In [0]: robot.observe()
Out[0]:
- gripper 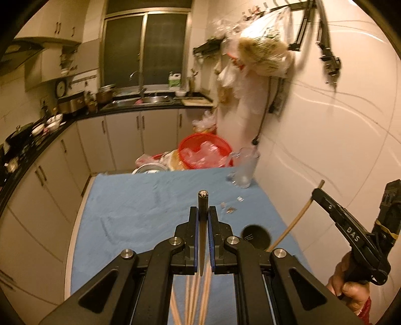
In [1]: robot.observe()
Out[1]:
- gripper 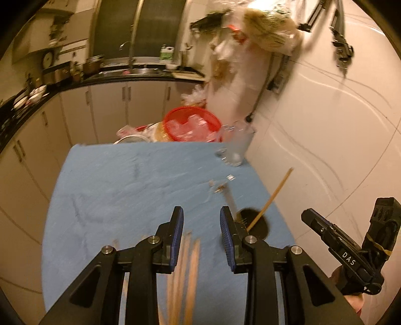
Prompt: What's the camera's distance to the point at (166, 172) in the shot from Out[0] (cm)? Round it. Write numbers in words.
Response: Sixty-five centimetres.

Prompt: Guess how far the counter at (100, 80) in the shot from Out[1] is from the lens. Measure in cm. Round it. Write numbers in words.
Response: Ninety-seven centimetres.

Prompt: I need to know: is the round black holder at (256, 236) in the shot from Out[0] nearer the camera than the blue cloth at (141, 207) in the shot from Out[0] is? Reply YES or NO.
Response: YES.

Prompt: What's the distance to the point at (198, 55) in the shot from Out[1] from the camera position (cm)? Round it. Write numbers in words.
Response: One hundred twenty-nine centimetres.

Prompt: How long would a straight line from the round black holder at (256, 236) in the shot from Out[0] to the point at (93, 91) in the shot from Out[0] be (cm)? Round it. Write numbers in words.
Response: Two hundred nineteen centimetres.

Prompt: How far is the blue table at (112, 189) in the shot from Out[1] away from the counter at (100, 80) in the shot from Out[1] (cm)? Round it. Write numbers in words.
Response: One hundred twenty-four centimetres.

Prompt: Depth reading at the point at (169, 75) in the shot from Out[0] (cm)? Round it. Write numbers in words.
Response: One hundred sixty-eight centimetres.

